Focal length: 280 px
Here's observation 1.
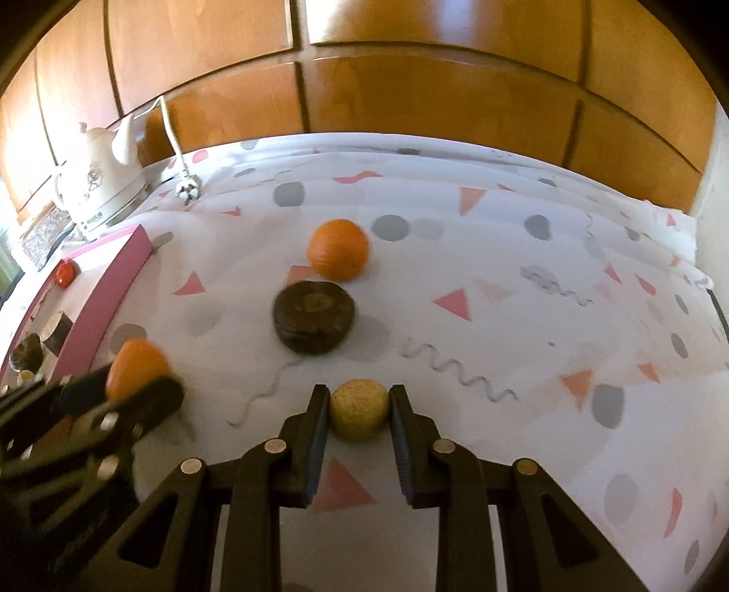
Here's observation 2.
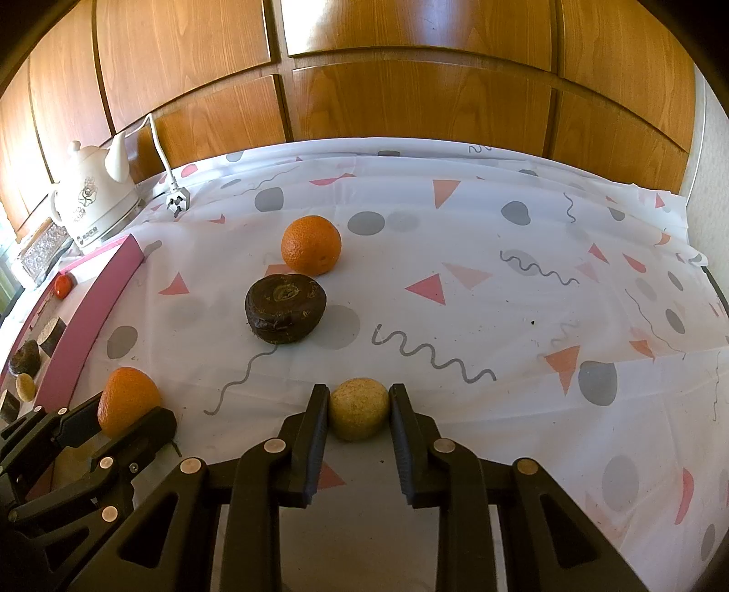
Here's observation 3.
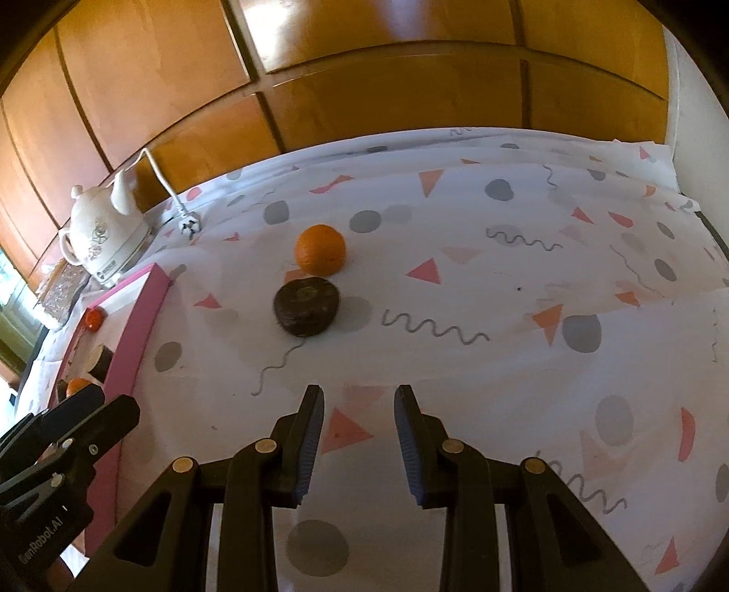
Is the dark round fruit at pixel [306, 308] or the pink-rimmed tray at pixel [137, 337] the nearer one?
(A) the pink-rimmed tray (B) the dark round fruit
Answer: B
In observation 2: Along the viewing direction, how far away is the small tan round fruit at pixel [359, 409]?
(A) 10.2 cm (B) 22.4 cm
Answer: A
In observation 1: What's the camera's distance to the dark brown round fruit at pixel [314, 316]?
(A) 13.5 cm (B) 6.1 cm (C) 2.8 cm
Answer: A
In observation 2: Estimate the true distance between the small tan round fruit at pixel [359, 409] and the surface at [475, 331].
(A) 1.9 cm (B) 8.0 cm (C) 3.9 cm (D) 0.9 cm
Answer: B
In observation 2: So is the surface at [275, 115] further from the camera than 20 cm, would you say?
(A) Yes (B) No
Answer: A
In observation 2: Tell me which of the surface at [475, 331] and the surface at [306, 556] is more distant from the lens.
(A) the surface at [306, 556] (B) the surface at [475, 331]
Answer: B
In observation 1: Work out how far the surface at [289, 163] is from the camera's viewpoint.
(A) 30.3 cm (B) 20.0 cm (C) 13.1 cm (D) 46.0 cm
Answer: A
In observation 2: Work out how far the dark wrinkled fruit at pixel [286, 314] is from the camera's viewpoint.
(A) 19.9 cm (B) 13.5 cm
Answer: B
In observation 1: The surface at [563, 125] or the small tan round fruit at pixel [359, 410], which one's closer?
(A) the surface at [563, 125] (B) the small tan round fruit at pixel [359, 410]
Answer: B
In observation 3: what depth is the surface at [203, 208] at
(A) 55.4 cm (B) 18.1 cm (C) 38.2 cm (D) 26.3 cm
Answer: C
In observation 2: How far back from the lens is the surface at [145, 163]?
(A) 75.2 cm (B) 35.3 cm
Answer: B
